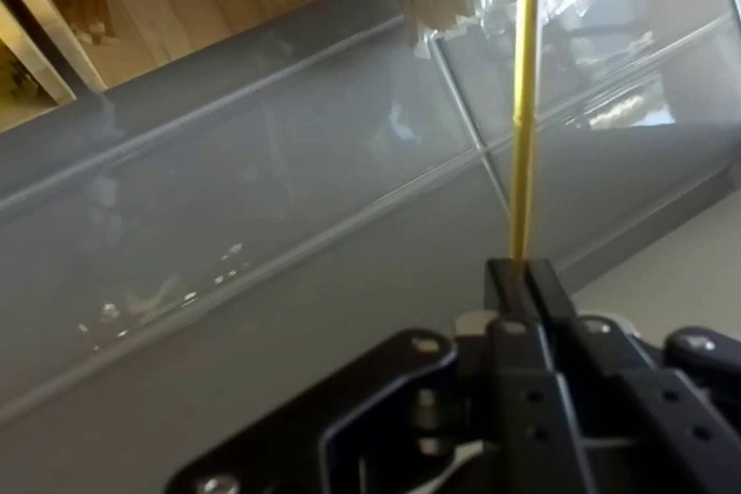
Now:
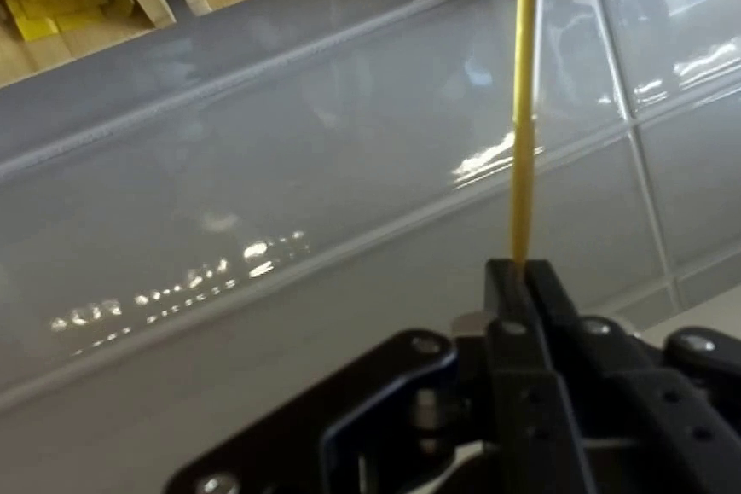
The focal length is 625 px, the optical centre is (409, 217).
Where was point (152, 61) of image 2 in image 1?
[61, 134]
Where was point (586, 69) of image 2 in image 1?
[438, 110]
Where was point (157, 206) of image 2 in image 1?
[74, 258]
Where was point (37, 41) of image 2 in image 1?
out of view
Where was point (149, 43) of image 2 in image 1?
[58, 119]
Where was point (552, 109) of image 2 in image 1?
[414, 145]
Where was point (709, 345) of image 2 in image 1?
on the gripper
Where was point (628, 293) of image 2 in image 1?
hidden
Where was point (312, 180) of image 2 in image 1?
[212, 222]
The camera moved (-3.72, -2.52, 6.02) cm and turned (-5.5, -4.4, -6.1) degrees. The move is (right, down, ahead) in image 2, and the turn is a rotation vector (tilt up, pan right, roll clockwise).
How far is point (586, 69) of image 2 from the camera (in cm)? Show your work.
Same point in image 1: (438, 110)
Lens distortion: small
With the camera's turn undone = (438, 110) rotated by (5.5, 4.4, 6.1) degrees = (502, 53)
Parallax in x = 502 − 586 = -84 px
Pixels from centre = 502 − 409 = 93 px
Depth = (focal length × move right − pixels from centre × move ahead) / parallax = (625 × (-3.72) − 93 × 6.02) / (-84) = (-2325 − 559.86) / (-84) = -2884.86 / (-84) = 34.3 cm
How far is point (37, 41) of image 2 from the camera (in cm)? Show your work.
Same point in image 1: out of view, so can't triangulate
Depth ≈ 23.6 cm
